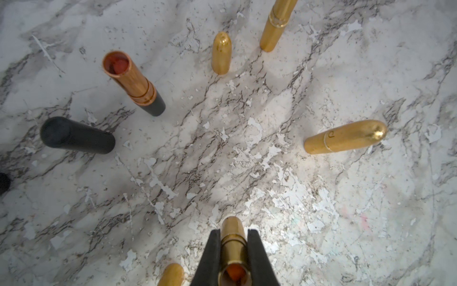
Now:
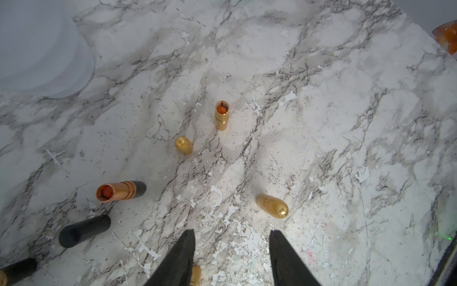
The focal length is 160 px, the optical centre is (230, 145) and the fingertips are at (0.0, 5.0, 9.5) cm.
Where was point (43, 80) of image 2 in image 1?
out of view
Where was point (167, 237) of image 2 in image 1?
[189, 173]
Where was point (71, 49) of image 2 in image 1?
out of view
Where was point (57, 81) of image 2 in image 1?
out of view
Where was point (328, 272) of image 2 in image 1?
[384, 244]
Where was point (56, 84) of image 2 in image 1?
out of view
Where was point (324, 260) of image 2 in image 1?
[380, 228]
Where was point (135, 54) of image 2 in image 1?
out of view
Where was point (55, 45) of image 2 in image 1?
out of view
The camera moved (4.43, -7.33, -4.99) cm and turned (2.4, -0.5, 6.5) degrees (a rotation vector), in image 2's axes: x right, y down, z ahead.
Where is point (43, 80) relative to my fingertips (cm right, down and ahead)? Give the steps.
Match in image 1: out of view, so can't triangulate
Depth by eye: about 17.2 cm
Right of the camera: about -20.2 cm
Down from the camera: about -6.6 cm
Offset = (right, down, depth) - fingertips = (-20.2, -6.6, 17.2) - (0.0, 5.0, 9.5) = (-20.2, -11.6, 7.7) cm
If I closed now, would that point be between the fingertips? no
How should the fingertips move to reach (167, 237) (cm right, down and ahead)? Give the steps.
Match in image 1: (189, 173)
Lens distortion: small, but non-square pixels can throw off triangulation
Depth by eye: about 20.3 cm
Right of the camera: about -8.0 cm
Down from the camera: about 10.9 cm
Offset = (right, down, depth) - fingertips = (-8.0, 10.9, 20.3) - (0.0, 5.0, 9.5) = (-8.0, 5.9, 10.8) cm
If I closed now, would that point be between the fingertips? no
